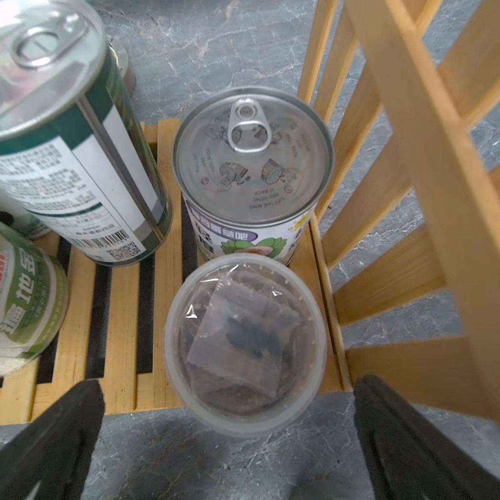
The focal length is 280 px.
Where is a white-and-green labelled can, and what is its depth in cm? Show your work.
Pixel: (12, 87)
Edges: (3, 190), (108, 49)
Size in the image = √((108 - 3)² + (190 - 49)²) = 176 px
Physical size ≈ 6.9 cm
Depth = focal length × physical size / size in the image = 280 × 6.9 / 176 = 11.0 cm
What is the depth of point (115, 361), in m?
0.179
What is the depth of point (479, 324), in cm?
7.1
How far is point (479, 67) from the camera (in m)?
0.072
